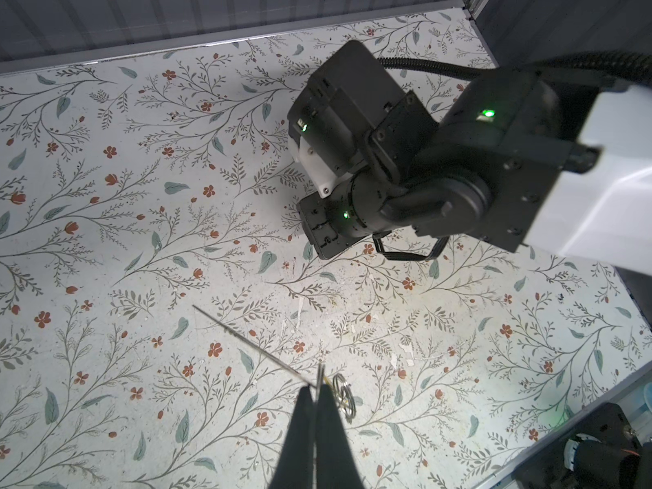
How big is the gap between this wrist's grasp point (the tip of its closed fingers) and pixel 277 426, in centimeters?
28.5

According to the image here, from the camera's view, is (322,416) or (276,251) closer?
(322,416)

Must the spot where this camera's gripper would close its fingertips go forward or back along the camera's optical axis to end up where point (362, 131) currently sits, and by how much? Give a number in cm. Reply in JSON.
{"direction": "forward", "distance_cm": 8.6}

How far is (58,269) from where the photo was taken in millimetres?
317

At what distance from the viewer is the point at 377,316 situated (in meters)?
0.390

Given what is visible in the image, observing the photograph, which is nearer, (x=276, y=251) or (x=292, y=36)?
(x=276, y=251)

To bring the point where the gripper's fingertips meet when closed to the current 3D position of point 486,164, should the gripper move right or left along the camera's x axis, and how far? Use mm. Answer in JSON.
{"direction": "right", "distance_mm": 83}

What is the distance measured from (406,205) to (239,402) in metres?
0.294

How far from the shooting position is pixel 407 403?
367mm

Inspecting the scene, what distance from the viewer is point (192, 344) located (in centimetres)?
33.0

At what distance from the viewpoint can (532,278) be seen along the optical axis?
1.509 feet

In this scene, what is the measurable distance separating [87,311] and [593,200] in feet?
1.482

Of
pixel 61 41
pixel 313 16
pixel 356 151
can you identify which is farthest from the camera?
pixel 313 16

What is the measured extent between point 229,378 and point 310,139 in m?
0.279

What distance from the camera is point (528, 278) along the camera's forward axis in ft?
1.502

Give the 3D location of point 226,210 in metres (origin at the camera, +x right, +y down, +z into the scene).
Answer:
(-0.141, -0.045, 0.380)

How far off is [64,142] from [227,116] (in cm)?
21.8

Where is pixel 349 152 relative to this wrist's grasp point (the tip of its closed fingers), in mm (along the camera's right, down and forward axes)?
(21, -112, 102)

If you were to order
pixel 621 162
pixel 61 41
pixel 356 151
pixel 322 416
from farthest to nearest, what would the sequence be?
pixel 61 41
pixel 356 151
pixel 621 162
pixel 322 416

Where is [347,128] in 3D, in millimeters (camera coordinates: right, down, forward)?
(14, -73, 187)

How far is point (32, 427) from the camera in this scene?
0.277 meters

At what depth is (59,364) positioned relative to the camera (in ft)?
0.968

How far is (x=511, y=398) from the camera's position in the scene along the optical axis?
40.0cm

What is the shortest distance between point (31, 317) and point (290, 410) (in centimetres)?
31.9

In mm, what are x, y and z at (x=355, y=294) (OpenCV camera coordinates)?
(40, 66, 391)

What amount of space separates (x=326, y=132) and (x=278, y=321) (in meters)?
0.245

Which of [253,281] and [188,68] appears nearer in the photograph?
[253,281]
